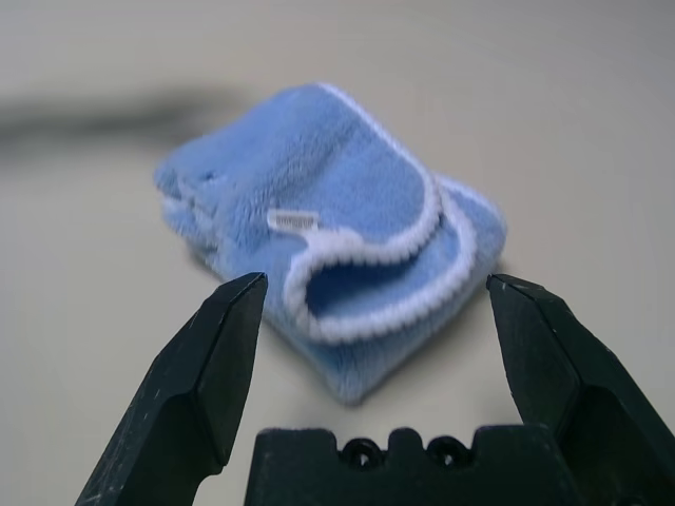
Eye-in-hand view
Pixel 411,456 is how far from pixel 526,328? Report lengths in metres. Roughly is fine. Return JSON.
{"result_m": 0.05}
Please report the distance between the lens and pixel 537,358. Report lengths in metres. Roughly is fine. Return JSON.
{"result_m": 0.09}
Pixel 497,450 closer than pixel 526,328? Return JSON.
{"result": true}
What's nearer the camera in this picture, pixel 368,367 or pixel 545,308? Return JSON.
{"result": "pixel 545,308"}
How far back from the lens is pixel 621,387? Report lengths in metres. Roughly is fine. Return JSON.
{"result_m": 0.07}
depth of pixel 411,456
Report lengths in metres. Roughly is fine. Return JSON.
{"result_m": 0.06}
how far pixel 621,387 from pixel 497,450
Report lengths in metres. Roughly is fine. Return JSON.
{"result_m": 0.03}
